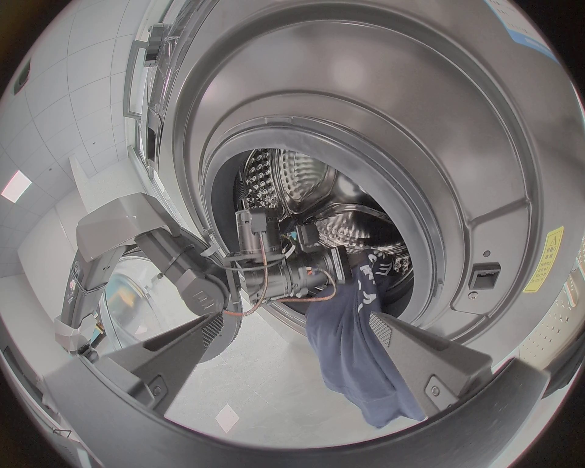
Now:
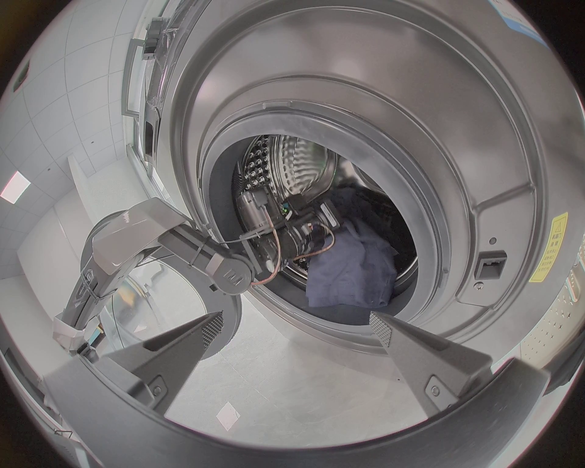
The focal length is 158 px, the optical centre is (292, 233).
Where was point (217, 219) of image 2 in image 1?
[219, 224]
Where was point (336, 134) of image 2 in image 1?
[335, 151]
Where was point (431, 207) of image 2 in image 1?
[426, 221]
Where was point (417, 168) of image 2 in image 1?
[412, 185]
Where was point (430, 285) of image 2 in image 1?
[425, 294]
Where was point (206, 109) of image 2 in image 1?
[208, 119]
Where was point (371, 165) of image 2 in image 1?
[369, 182]
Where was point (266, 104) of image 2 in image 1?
[268, 119]
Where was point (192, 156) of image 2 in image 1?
[194, 164]
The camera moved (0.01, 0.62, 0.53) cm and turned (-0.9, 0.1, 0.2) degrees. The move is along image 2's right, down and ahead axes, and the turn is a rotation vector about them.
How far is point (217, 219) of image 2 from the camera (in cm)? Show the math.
In image 1: (219, 224)
Lens distortion: small
Without the rotation = (219, 224) rotated by (0.9, -0.1, -0.2) degrees = (219, 222)
Disparity in y = 222 - 219 = 3 px, too small to triangulate
Estimated depth ≈ 24.8 cm
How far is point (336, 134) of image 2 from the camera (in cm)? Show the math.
In image 1: (335, 151)
Lens distortion: too large to triangulate
Estimated depth ≈ 7.8 cm
